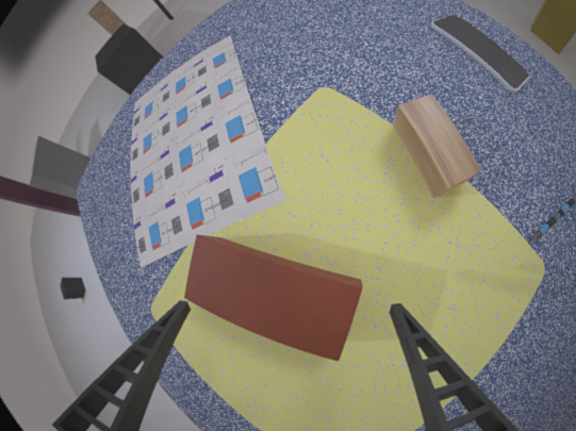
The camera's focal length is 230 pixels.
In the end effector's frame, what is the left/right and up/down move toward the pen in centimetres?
right by 27.3 centimetres, up by 3.1 centimetres
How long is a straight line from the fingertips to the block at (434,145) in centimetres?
15.2 centimetres
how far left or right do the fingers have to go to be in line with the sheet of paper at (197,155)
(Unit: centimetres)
left by 11.5 centimetres
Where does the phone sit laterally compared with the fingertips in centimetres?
right by 23.5 centimetres
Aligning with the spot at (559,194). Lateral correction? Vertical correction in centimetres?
right by 29.5 centimetres, up by 5.1 centimetres
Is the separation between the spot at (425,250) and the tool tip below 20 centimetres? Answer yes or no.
yes
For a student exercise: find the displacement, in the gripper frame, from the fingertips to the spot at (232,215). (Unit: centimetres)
left by 6.1 centimetres, up by 0.5 centimetres, forward by 11.3 centimetres
